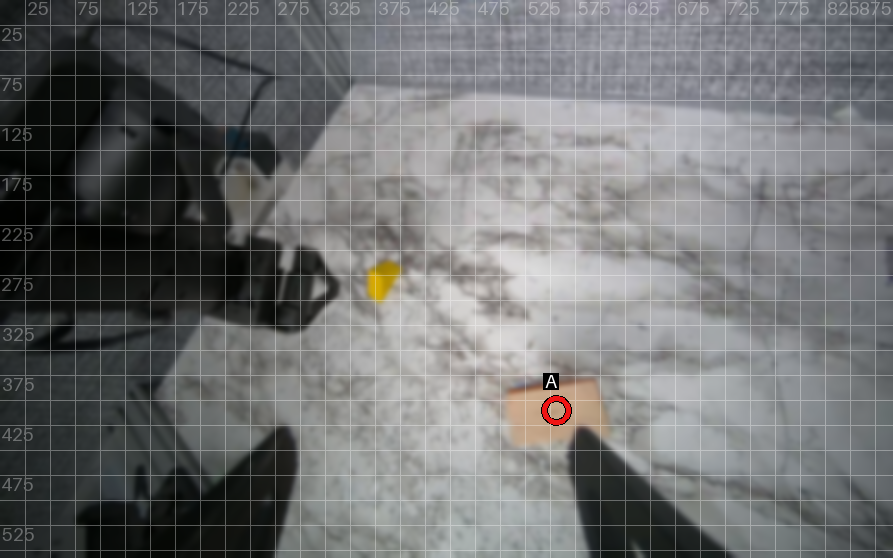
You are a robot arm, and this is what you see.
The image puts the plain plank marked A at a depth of one hundred ninety-seven millimetres.
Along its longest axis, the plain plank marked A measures fifty-nine millimetres.
